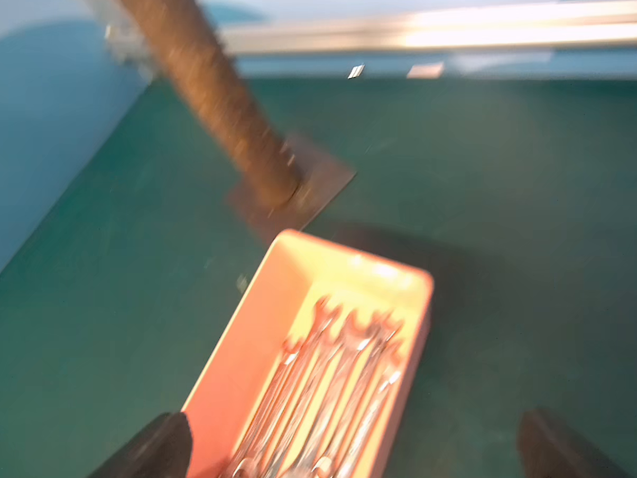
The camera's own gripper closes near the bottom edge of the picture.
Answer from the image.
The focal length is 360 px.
| the wrenches located at (323,412) z-depth | 0.341 m |
| left/right shift for the wrenches located at (323,412) | 0.025 m left |
